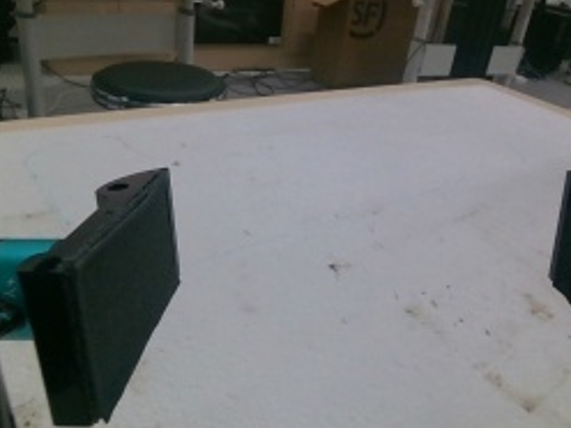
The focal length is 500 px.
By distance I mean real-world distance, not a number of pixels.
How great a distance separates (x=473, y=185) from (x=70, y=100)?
6.247 ft

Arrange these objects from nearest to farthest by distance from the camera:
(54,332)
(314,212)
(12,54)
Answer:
(54,332) → (314,212) → (12,54)

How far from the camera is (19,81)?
2.232 meters

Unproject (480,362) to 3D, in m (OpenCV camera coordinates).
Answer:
(0.093, 0.071, 0.235)

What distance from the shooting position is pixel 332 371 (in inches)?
8.70

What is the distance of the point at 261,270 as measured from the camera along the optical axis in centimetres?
27.9

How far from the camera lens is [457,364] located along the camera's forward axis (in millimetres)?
231

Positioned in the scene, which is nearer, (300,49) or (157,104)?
(157,104)

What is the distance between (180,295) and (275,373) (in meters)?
0.066

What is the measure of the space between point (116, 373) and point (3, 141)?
356mm

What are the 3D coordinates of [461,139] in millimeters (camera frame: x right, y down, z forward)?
(180, -77, 497)

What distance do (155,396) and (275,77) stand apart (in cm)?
290.5

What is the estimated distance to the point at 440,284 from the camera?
284mm

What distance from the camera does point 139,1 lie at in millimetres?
2102

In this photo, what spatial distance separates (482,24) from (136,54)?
1.324m

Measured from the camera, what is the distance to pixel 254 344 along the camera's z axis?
0.231 meters

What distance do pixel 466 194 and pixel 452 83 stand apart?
0.363 meters

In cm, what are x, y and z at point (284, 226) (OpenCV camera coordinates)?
(0.0, 0.8, 31.8)

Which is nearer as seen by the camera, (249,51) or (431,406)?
(431,406)

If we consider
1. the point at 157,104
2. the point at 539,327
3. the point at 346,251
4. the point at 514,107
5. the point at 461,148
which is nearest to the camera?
the point at 539,327

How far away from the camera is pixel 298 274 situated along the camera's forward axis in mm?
278

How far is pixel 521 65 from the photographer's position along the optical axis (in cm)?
341.0

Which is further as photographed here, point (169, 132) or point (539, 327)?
point (169, 132)
